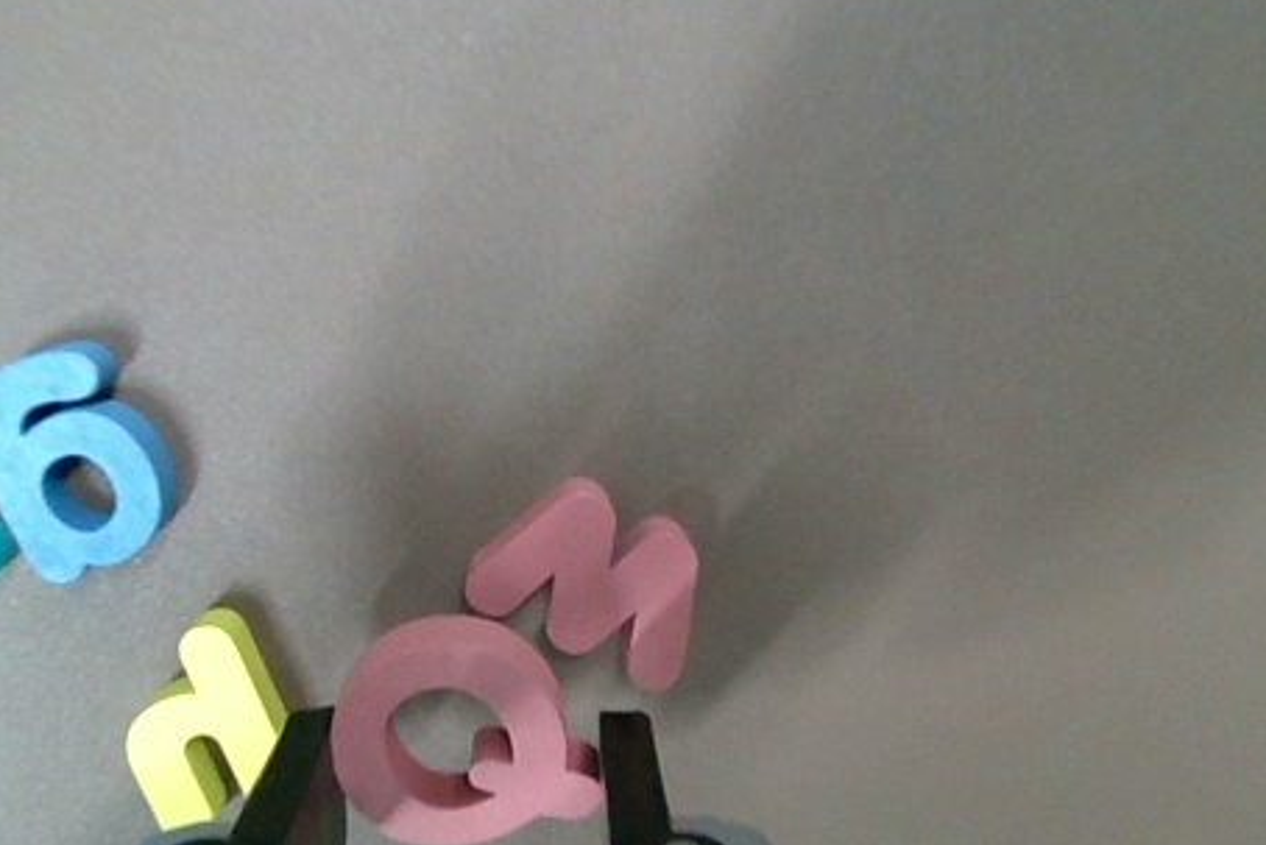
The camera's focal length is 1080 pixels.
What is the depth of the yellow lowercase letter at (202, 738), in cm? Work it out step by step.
Physical span ≈ 3.1 cm
Endpoints: (156, 817), (257, 647)
Span in the image = √((257 - 156)² + (817 - 647)²) = 198 px
Distance = focal length · physical span / span in the image = 1080 · 3.1 / 198 = 16.9 cm
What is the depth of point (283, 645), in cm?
17.0
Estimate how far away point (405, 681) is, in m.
0.14
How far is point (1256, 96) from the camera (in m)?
0.16
